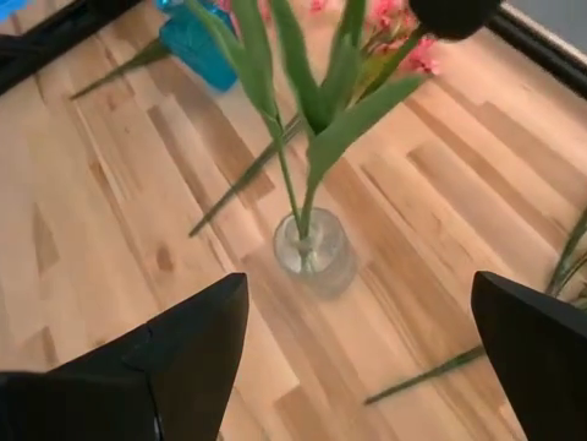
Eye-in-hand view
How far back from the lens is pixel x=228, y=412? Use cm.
39 centimeters
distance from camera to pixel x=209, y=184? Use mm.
495 millimeters
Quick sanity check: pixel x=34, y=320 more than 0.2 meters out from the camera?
Yes
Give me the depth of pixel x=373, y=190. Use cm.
43 centimeters
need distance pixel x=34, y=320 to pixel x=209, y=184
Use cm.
26 centimeters
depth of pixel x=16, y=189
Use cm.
59 centimeters
